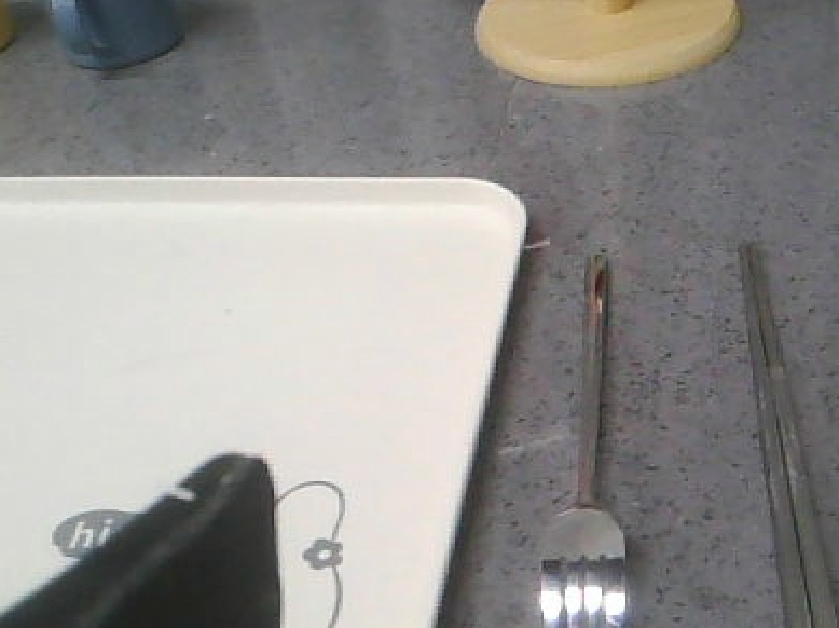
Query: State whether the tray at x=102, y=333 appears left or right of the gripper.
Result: left
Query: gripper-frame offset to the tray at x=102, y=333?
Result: left by 18.5 cm, down by 10.7 cm, forward by 26.6 cm
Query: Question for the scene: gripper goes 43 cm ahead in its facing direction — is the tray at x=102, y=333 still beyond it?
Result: no
